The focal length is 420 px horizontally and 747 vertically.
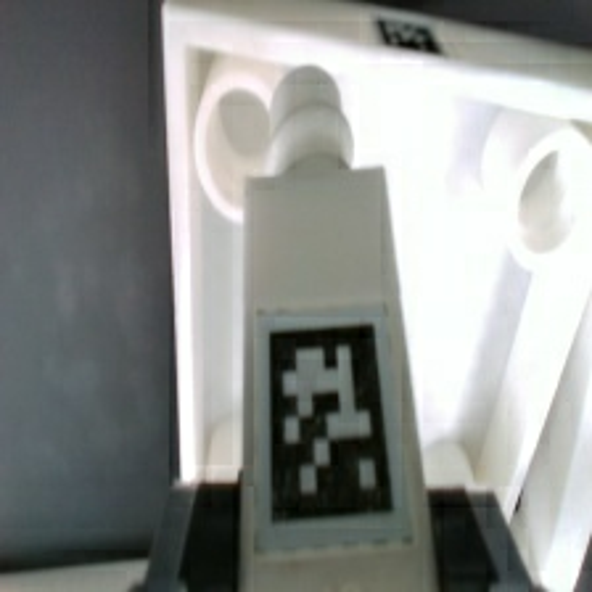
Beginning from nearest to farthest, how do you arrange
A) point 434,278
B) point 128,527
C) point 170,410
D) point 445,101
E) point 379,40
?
point 379,40, point 445,101, point 434,278, point 170,410, point 128,527

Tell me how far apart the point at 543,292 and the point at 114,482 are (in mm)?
230

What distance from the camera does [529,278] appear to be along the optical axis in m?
0.20

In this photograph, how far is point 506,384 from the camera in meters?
0.21

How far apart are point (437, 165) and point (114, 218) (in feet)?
0.47

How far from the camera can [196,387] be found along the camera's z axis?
0.19 meters

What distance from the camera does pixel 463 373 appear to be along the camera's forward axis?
216 mm

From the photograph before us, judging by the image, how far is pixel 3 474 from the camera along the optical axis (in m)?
0.24

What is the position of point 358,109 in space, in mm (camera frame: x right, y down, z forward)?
(24, -42, 171)

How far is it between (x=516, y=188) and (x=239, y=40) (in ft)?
0.34

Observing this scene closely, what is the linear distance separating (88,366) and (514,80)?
0.666 feet

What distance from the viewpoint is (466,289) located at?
0.20m

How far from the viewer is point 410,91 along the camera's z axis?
0.556 ft

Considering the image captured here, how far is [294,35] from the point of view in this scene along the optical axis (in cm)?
13.7

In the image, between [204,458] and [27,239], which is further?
[204,458]

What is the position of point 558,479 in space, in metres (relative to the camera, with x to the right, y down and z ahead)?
(0.132, 0.054, 0.213)

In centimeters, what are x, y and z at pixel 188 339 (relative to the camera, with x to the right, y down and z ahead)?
(-4.6, 1.1, 17.3)

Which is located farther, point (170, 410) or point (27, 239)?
point (170, 410)

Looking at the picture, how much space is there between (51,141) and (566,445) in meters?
0.25

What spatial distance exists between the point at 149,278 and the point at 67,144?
0.05 m

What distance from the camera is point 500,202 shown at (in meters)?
0.16

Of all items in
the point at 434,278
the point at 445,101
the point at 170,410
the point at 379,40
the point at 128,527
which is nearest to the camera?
the point at 379,40

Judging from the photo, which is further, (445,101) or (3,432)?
(3,432)
